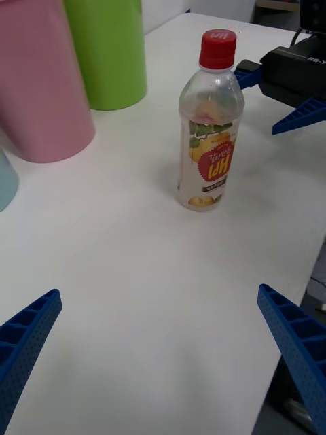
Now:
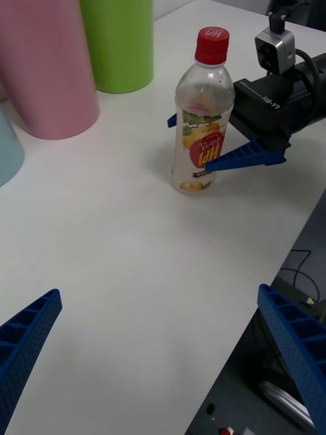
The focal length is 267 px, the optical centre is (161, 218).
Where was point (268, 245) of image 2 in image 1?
[292, 259]
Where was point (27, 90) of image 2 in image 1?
[18, 113]
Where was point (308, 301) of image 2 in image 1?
[323, 308]
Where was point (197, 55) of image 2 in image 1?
[202, 60]
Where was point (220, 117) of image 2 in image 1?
[230, 125]
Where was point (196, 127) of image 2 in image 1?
[205, 138]
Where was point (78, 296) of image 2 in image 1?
[88, 334]
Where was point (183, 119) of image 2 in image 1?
[190, 131]
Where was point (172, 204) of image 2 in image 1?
[181, 222]
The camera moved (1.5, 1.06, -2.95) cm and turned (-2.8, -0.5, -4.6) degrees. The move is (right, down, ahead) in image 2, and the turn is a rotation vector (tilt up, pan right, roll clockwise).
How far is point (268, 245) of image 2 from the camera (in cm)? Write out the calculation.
In image 1: (292, 259)
Lens distortion: small
Corrected for the turn = (292, 259) rotated by (2.8, 0.5, 4.6) degrees = (291, 256)
Parallax in x = 291 - 268 = 23 px
Pixels from centre = 291 - 161 = 130 px
Depth = (focal length * move right - pixels from centre * move ahead) / parallax = (267 * 1.5 - 130 * (-2.95)) / 23 = (400.5 - (-383.5)) / 23 = 784 / 23 = 34.1 cm
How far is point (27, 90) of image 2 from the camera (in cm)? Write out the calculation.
In image 1: (18, 113)
Lens distortion: small
Corrected for the turn = (18, 113) rotated by (2.8, 0.5, 4.6) degrees = (27, 87)
Parallax in y = 87 - 90 = -3 px, too small to triangulate
Depth ≈ 38.9 cm
